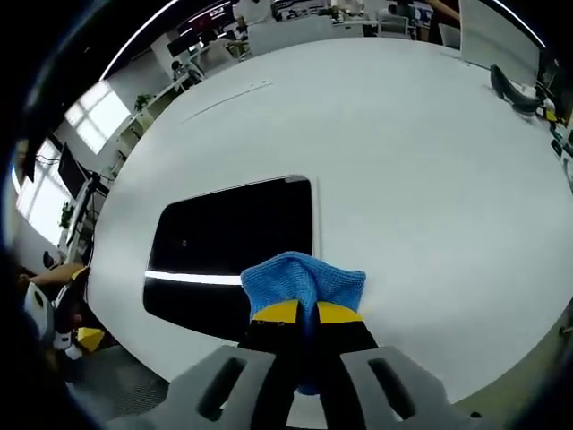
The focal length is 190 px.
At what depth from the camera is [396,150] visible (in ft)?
0.594

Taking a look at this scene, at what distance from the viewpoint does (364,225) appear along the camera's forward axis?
15.3cm

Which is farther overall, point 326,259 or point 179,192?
point 179,192

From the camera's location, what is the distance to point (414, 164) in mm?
167

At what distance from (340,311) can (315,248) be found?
6.3 centimetres

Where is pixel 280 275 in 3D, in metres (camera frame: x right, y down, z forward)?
(-0.010, 0.038, 0.119)

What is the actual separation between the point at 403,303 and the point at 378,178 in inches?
4.58

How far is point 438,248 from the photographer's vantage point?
4.90 inches

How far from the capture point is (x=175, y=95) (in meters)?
2.662

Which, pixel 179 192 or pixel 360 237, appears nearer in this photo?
pixel 360 237

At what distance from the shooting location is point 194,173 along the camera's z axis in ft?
0.857

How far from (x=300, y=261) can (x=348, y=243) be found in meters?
0.052

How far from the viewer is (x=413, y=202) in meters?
0.149

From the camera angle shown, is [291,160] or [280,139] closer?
[291,160]

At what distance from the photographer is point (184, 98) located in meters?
0.648

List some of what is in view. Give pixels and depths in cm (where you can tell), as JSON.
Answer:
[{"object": "mirror", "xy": [235, 250]}, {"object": "blue cloth", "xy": [303, 279], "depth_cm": 11.1}, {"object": "white table", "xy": [430, 170], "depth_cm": 15.8}]

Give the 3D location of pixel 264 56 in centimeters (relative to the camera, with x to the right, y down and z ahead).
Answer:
(-14.4, -73.7, 62.2)

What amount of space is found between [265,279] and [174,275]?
133 mm
